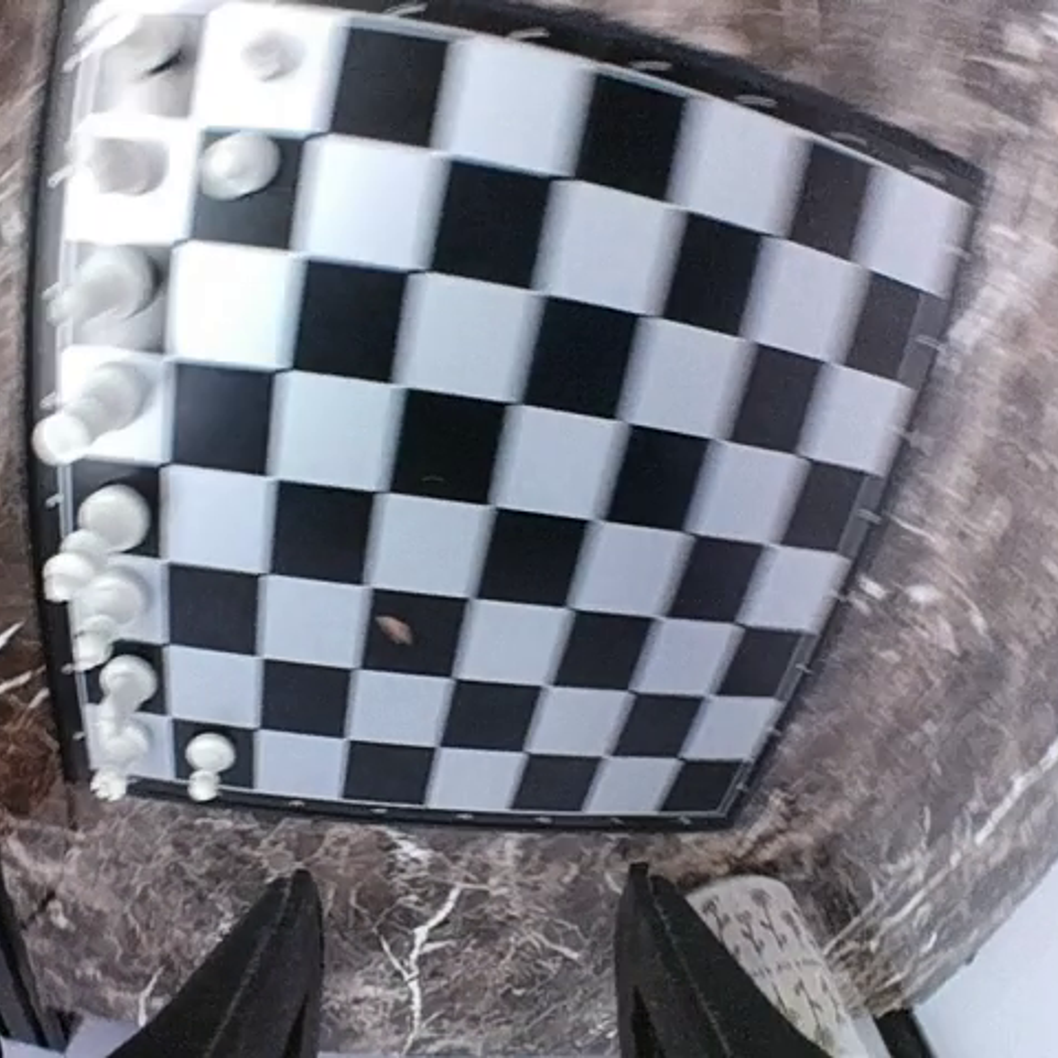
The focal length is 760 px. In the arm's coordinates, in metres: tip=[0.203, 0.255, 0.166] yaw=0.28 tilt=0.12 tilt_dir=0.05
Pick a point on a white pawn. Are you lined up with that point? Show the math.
White pawn: at (113, 397)
Where the gripper would land: (413, 495)
Gap right in the image ≈ -0.080 m
Gap up in the image ≈ 0.037 m
Image right, in the arm's axes = (cos(yaw), sin(yaw)) = (cos(0.28), sin(0.28)) = (0.961, 0.276)
Image up, in the arm's axes = (-sin(yaw), cos(yaw)) = (-0.276, 0.961)
Move = gap right × image right + gap up × image up = -0.080 × (0.961, 0.276) + 0.037 × (-0.276, 0.961) = (-0.087, 0.013) m
Target = tip + move = (0.203, 0.255) + (-0.087, 0.013) = (0.116, 0.268) m
Distance to move = √((-0.087)² + 0.013²) = 0.088 m
Lined up (within 0.02 m)? 0.088 ≥ 0.02, so no
